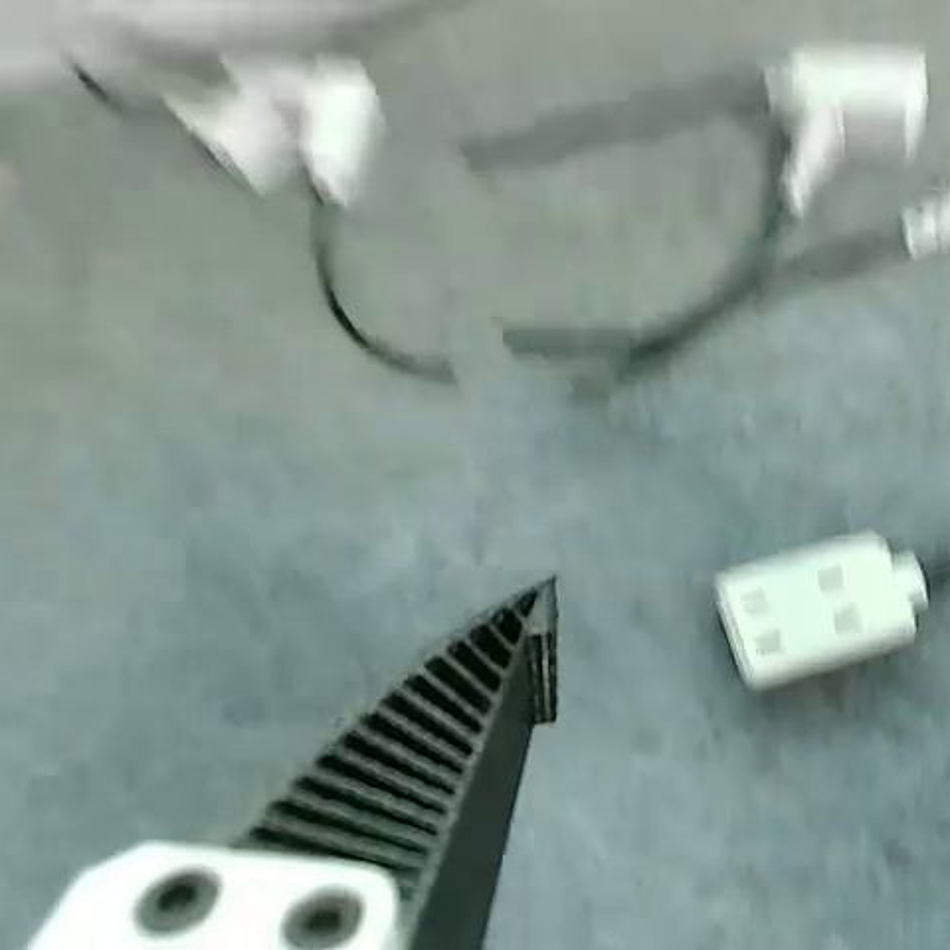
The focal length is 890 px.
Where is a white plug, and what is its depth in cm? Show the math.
Location: (816, 608)
Edges: (726, 635), (921, 575)
Size in pixels = √((921 − 726)² + (635 − 575)²) = 204 px
True size ≈ 5.7 cm
Distance = focal length × true size / size in pixels = 890 × 5.7 / 204 = 24.9 cm
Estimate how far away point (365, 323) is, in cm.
35.0
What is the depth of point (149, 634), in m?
0.31
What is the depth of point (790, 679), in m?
0.26
